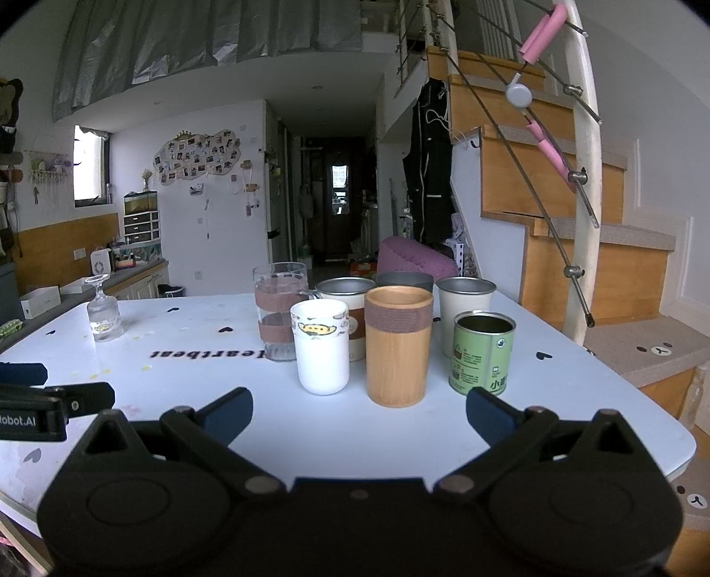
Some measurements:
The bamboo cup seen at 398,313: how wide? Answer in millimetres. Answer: Looks like 62 millimetres.
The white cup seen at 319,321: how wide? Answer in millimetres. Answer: Looks like 55 millimetres.
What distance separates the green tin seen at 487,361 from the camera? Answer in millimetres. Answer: Somewhere near 325 millimetres.
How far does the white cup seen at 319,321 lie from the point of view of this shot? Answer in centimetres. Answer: About 31.8 centimetres from the camera.
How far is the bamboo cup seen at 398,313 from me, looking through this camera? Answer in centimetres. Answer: That's 29.6 centimetres.
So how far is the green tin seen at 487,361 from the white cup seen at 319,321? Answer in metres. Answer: About 0.177 metres, straight-line.
